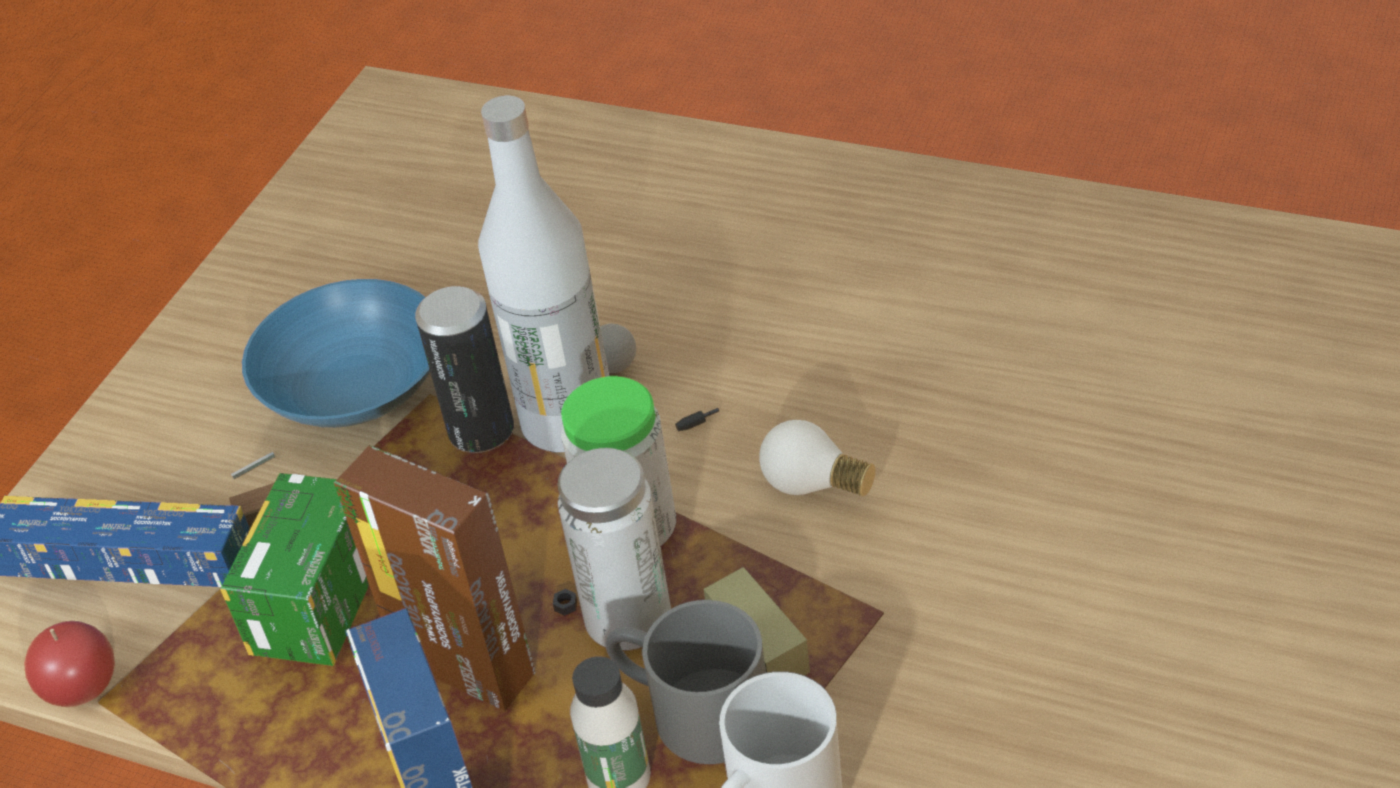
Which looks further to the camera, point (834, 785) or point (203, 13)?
point (203, 13)

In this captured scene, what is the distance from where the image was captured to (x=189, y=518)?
1421 millimetres

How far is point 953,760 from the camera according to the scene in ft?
4.123

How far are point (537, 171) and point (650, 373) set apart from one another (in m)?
0.259

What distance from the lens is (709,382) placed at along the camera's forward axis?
5.022ft

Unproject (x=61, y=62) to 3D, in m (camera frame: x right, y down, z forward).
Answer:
(-1.176, -0.611, 3.528)

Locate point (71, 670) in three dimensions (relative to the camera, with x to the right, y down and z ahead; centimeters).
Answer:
(-43.4, 19.1, 132.3)

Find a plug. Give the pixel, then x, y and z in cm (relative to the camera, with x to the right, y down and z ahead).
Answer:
(694,420), at (-0.4, 2.1, 149.0)

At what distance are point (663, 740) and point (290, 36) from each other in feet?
8.227

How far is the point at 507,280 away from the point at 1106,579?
1.556 feet

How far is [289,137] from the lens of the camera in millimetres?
3290

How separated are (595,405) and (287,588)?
0.808 feet

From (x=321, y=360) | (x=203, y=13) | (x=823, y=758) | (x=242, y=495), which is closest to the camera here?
(x=823, y=758)

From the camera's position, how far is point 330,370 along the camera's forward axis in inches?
62.06

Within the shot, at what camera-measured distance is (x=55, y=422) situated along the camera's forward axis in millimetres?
2839

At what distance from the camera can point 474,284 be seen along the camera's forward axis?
1.645 metres

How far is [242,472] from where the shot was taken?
1.506 m

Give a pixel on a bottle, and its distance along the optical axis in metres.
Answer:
(608, 727), 1.202 metres

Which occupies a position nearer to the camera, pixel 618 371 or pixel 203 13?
pixel 618 371
